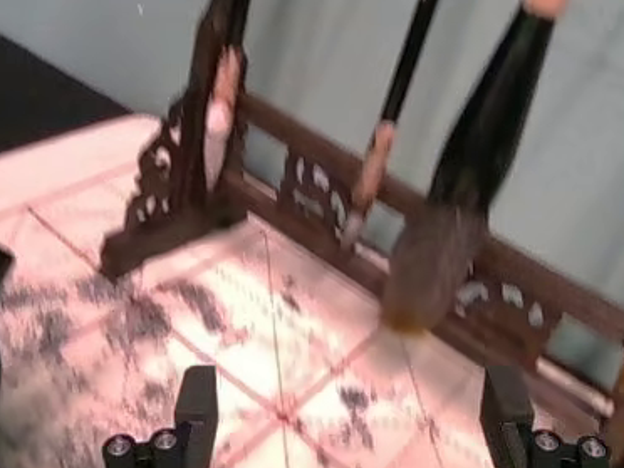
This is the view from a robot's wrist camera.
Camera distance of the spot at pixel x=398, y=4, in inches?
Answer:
14in
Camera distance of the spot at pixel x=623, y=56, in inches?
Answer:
12in
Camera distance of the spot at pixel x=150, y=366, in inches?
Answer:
13in
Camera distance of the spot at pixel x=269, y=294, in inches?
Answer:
15in
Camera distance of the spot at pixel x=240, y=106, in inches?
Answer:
13in
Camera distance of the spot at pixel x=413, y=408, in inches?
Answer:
14in
